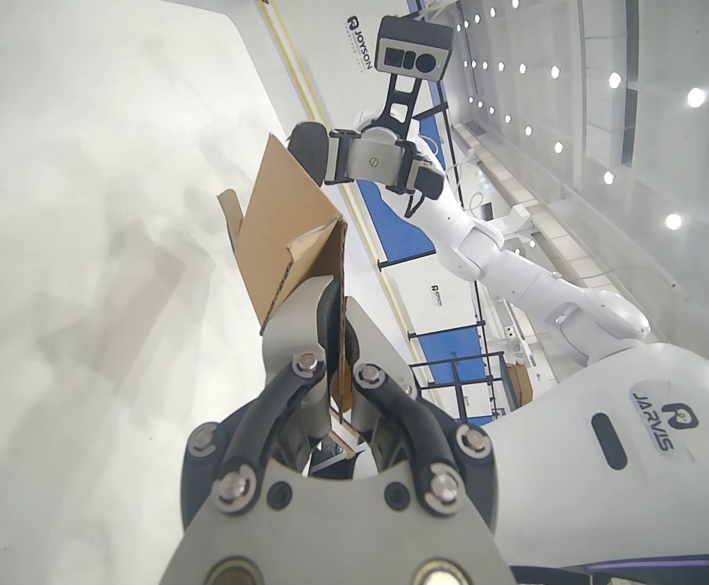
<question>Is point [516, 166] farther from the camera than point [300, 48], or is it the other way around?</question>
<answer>point [516, 166]</answer>
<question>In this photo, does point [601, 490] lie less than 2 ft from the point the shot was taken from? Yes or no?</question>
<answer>yes</answer>
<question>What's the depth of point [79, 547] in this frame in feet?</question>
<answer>around 0.5 ft</answer>
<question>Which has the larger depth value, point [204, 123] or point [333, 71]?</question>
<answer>point [333, 71]</answer>
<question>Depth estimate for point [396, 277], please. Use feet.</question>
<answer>around 12.4 ft</answer>
